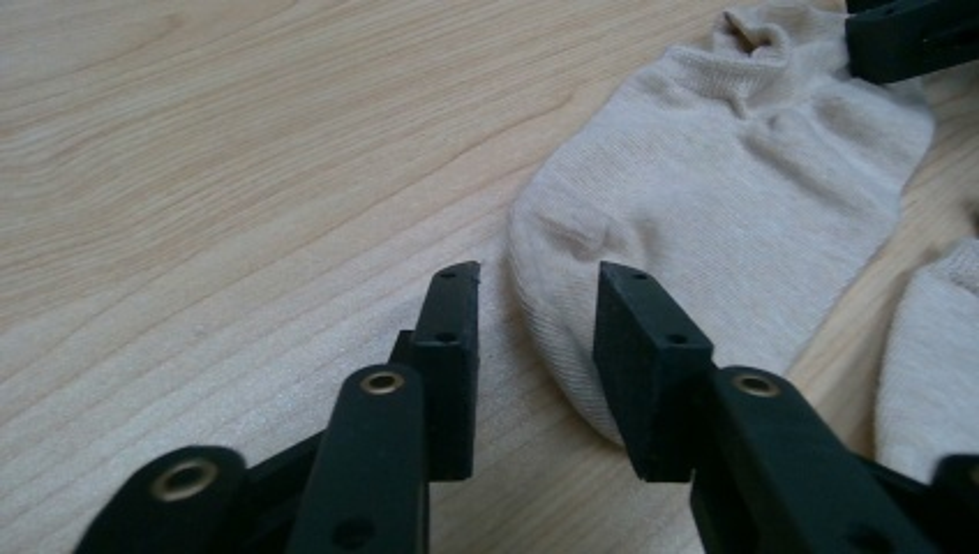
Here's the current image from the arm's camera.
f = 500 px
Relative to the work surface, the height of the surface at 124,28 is 0.0 cm.
